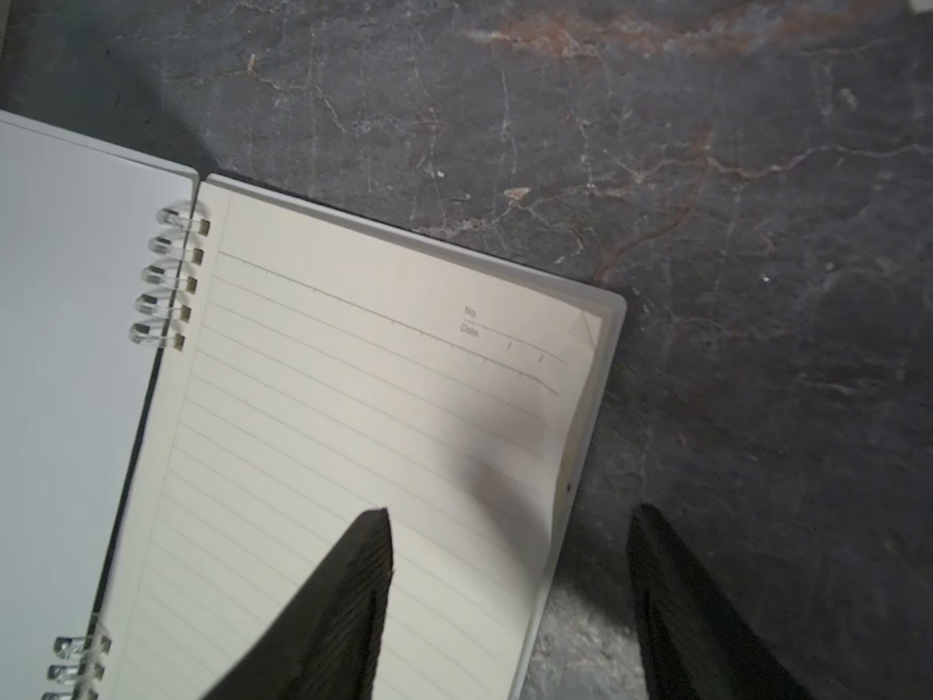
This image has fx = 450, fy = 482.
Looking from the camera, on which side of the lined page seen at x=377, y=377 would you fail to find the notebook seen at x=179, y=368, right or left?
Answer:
right
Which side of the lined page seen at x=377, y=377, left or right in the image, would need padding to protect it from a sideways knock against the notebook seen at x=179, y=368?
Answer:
left
